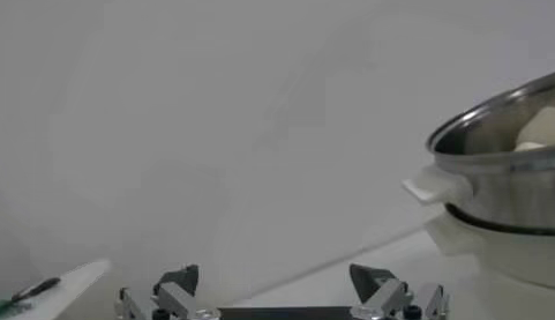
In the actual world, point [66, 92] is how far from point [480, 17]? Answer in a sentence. Going straight from point [66, 92] to point [480, 17] covers 30.1 in.
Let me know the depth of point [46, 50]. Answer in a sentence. Point [46, 50] lies at roughly 27.5 in from the camera.
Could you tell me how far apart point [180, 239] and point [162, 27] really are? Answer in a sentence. As the crow flies, point [180, 239] to point [162, 27] is 15.9 in.
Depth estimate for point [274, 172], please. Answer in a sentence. Point [274, 172] is at a depth of 28.5 in.
